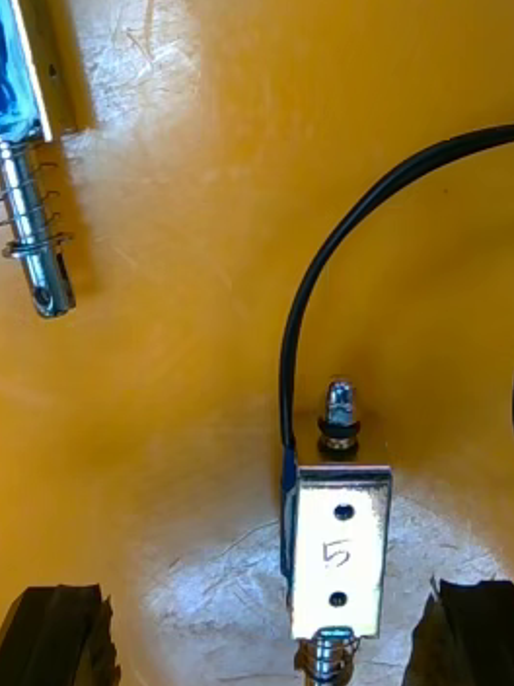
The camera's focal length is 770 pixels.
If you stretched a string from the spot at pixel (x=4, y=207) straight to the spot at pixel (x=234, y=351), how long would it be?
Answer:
3.9 centimeters.
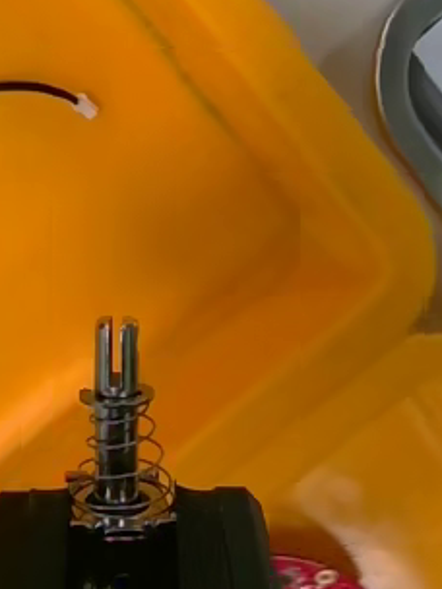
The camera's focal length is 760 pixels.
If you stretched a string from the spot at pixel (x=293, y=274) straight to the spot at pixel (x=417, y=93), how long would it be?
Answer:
7.7 centimeters.
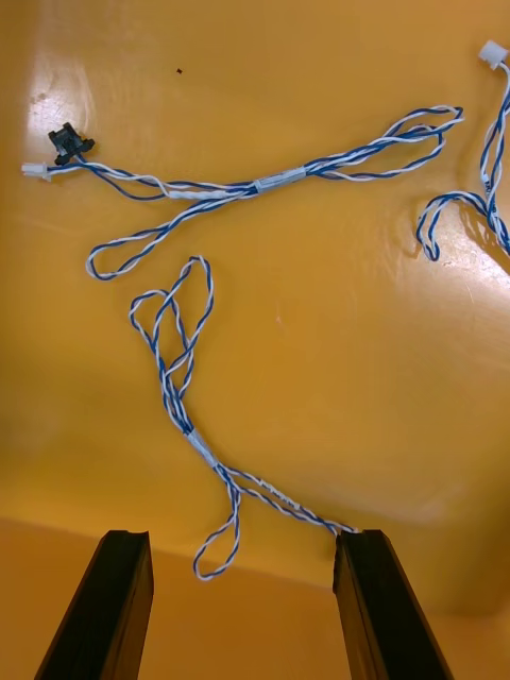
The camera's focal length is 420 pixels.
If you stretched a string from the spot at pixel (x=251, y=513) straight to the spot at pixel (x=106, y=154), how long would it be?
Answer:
16.6 centimeters.
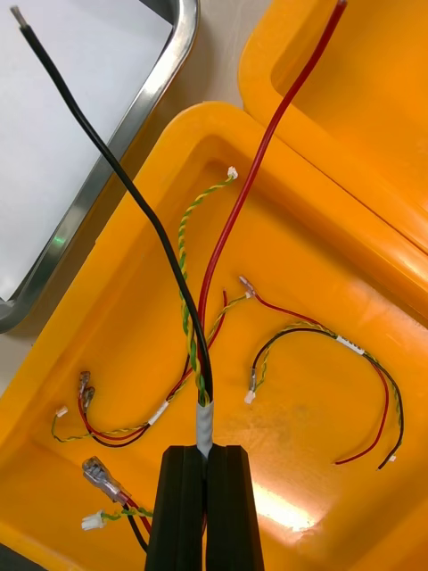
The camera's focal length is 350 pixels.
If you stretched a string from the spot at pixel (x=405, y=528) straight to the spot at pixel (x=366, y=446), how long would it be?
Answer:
8.8 centimeters.
